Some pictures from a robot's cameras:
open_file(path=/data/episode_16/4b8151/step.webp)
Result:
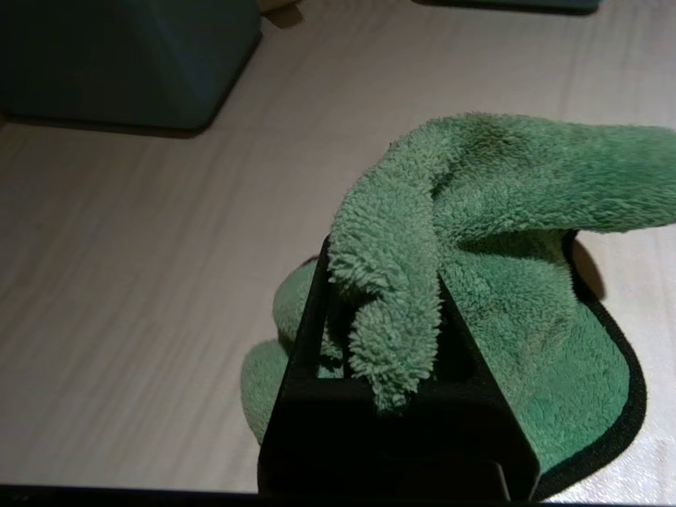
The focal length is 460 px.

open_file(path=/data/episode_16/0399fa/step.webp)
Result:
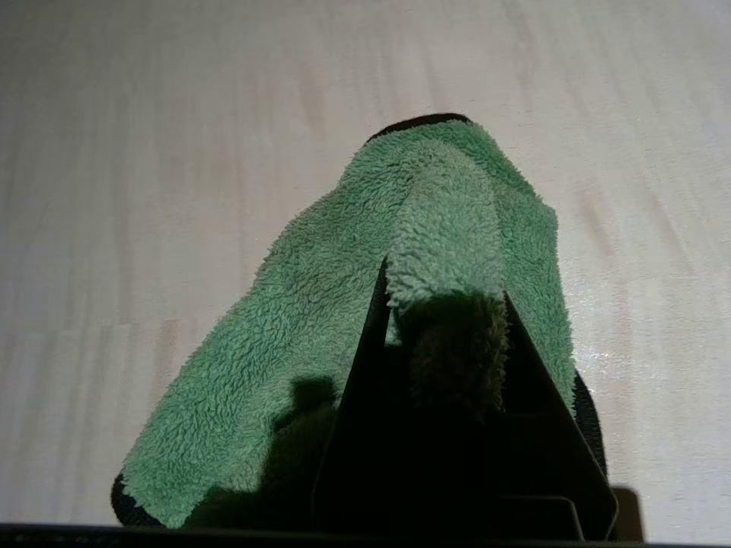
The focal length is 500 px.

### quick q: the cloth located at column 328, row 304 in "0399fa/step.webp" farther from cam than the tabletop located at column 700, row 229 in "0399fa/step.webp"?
no

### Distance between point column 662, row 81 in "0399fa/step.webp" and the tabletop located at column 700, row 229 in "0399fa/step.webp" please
about 57mm

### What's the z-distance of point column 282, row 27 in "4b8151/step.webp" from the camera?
about 325mm

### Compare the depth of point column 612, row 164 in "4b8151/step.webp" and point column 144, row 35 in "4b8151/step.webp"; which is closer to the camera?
point column 612, row 164 in "4b8151/step.webp"

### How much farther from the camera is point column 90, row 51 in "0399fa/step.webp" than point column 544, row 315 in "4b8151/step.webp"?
77mm

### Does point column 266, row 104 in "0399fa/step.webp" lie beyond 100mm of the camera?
yes

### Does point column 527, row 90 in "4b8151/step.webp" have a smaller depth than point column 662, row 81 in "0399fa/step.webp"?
no

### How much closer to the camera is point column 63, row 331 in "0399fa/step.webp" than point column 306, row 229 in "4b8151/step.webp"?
44mm

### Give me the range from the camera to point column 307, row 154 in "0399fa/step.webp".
about 186mm

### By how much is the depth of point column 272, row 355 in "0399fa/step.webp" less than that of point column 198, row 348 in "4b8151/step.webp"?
67mm

